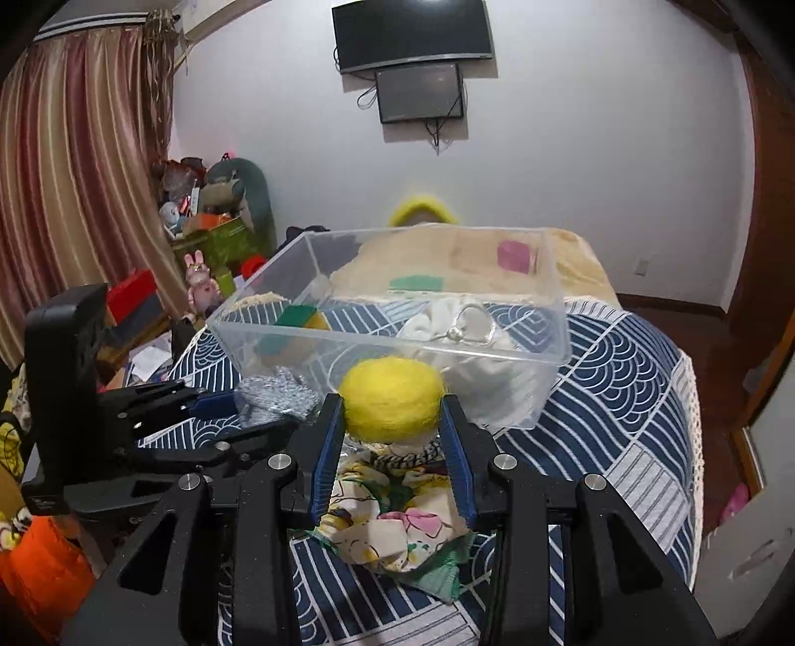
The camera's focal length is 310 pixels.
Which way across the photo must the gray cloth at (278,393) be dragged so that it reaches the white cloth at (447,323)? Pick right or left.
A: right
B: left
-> A
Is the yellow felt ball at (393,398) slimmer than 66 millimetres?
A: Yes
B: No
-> A
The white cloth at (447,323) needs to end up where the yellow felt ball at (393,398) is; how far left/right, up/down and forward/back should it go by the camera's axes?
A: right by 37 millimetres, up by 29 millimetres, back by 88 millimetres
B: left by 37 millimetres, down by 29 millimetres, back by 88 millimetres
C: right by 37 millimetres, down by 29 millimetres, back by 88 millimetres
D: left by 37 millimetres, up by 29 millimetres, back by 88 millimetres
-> B
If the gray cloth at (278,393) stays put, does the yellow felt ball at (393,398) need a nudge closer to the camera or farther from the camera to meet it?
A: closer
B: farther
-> B
